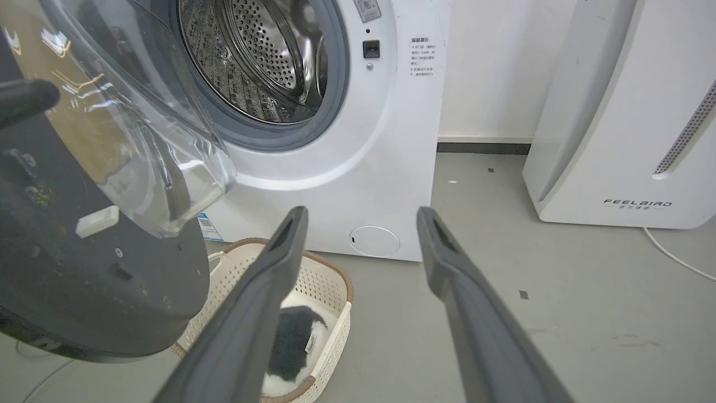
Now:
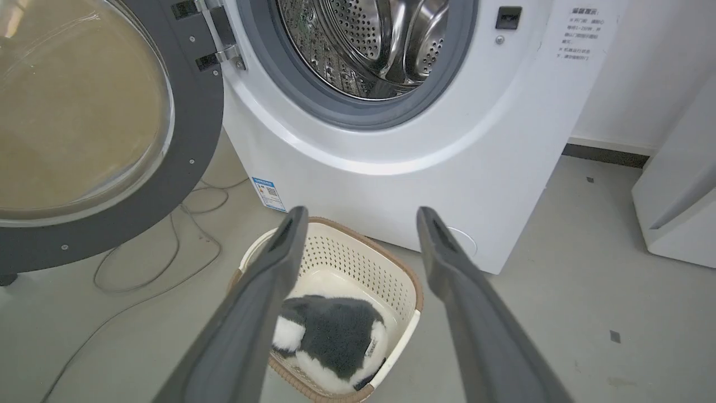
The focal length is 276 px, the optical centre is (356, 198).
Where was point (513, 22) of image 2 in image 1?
[376, 52]
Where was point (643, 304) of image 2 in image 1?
[542, 264]
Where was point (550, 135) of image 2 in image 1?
[424, 135]
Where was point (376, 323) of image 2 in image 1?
[315, 323]
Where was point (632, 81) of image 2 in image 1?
[505, 87]
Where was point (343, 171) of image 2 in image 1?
[270, 190]
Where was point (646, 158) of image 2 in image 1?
[529, 145]
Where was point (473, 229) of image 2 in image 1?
[391, 224]
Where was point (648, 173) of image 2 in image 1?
[529, 158]
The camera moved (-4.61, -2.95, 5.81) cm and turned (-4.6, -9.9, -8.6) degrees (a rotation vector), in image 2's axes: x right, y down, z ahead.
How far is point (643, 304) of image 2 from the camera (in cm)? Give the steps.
In image 1: (542, 264)
Lens distortion: too large to triangulate
Depth ≈ 51.0 cm
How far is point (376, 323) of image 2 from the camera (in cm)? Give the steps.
In image 1: (315, 323)
Lens distortion: small
Corrected for the turn = (315, 323) rotated by (4.6, 9.9, 8.6) degrees = (348, 292)
Disparity in y = 292 - 323 = -31 px
Pixels from centre = 292 - 198 = 94 px
Depth = (focal length * move down - pixels from centre * move ahead) / disparity = (276 * (-2.95) - 94 * 5.81) / (-31) = (-814.2 - 546.14) / (-31) = -1360.34 / (-31) = 43.9 cm
